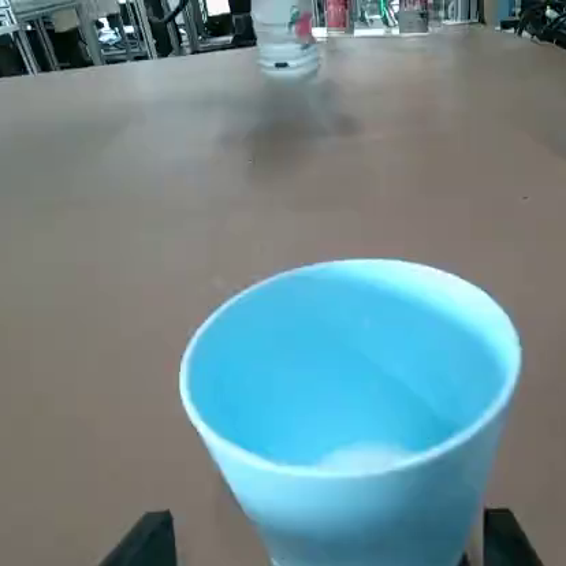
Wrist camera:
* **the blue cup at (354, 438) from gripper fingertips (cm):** 3
